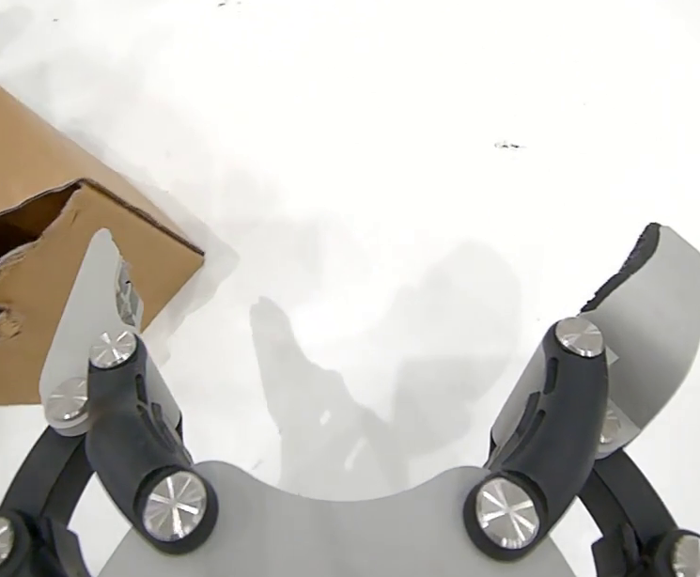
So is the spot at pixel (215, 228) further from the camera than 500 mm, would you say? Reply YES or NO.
NO

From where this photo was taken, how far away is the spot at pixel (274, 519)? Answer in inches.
Looks like 2.6 in.

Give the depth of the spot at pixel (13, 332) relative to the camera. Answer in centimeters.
I'd estimate 14.1 cm.

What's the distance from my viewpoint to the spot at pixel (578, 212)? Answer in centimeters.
The spot at pixel (578, 212) sits about 18.0 cm away.

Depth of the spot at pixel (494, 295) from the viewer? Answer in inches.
Somewhere near 7.1 in.

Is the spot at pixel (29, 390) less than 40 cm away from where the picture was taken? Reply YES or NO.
YES

